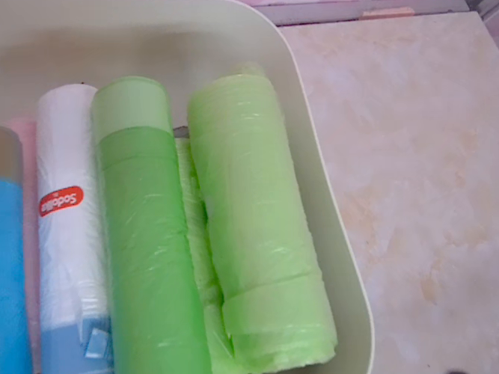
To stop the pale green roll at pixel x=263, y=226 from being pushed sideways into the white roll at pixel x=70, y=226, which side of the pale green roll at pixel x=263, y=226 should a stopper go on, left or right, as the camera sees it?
Left.

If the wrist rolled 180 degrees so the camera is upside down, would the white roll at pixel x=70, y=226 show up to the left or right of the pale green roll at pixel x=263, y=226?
Right.

